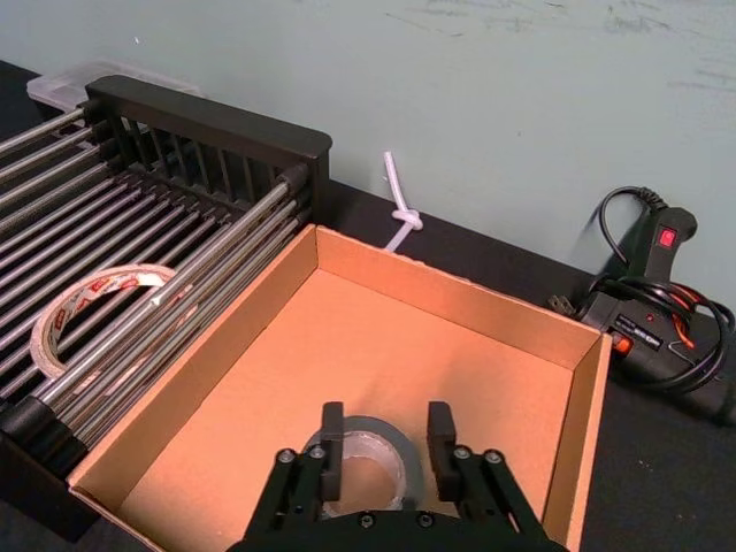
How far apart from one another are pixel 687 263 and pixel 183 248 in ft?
1.177

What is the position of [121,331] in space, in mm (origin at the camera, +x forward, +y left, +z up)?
(198, 110, -22)

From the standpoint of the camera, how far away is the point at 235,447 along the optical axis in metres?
0.239

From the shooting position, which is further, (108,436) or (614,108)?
(614,108)

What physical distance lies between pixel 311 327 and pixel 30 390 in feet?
0.540

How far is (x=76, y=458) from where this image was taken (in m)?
0.192

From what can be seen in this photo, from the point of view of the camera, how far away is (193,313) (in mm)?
241

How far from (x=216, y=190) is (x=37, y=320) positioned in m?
0.156

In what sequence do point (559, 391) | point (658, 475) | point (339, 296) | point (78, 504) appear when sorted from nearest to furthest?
point (78, 504)
point (658, 475)
point (559, 391)
point (339, 296)

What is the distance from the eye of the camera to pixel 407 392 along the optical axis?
0.265 meters

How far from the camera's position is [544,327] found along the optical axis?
0.269 m

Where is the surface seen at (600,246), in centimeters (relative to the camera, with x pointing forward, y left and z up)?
(33.6, -17.2, 2.7)

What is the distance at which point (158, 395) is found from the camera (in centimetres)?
21.9

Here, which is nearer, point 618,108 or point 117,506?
point 117,506

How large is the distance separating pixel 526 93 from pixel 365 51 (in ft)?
0.400

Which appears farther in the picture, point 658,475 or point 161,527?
point 658,475

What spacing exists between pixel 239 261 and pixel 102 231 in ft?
0.501

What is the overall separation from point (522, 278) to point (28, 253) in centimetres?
36.2

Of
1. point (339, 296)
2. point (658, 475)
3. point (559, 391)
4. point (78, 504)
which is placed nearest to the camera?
point (78, 504)

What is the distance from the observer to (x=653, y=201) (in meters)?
0.291

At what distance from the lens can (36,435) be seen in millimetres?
170

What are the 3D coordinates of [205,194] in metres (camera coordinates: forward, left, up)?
(0.364, 0.133, 0.071)

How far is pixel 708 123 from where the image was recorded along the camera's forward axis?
257 mm
